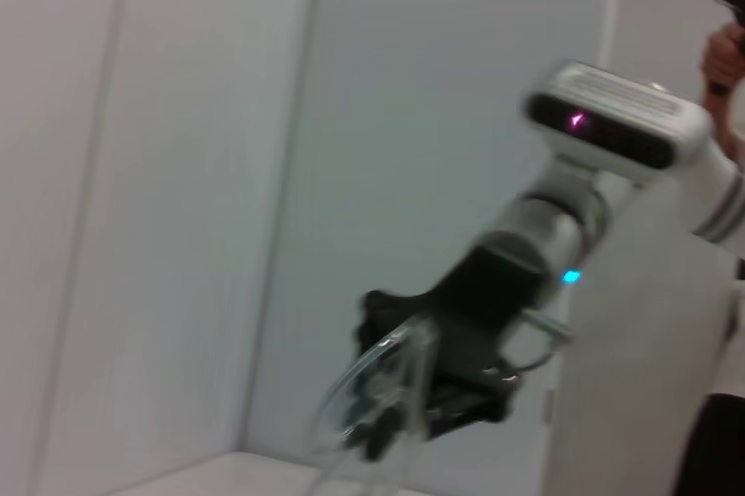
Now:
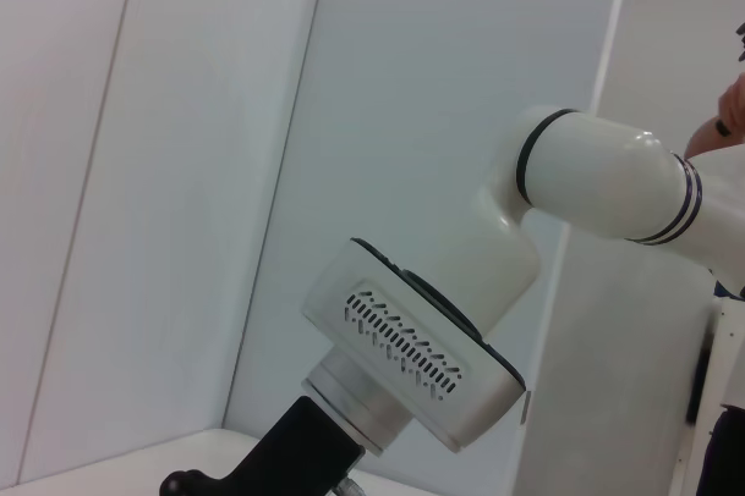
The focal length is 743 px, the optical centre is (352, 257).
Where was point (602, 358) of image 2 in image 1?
[625, 353]
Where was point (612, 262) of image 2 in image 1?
[627, 254]
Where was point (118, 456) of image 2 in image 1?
[136, 486]
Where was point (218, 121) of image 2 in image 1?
[214, 138]
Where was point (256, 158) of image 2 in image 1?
[256, 173]
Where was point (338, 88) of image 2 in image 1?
[333, 97]
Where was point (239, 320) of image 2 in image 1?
[251, 339]
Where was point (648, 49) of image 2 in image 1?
[646, 37]
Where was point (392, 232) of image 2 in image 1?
[399, 238]
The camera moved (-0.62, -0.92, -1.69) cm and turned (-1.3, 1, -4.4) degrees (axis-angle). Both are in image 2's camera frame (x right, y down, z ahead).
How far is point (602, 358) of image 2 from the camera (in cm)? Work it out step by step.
In image 1: (625, 353)
Lens distortion: small
With the camera's turn undone = (625, 353) rotated by (1.3, -1, 4.4) degrees = (602, 355)
Disparity in y = 355 - 358 = -3 px, too small to triangulate
Depth: about 177.6 cm
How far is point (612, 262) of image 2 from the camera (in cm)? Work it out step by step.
In image 1: (627, 254)
Lens distortion: small
With the camera's turn undone = (627, 254) rotated by (1.3, -1, 4.4) degrees = (612, 258)
Disparity in y = 258 - 262 = -4 px, too small to triangulate
Depth: about 177.9 cm
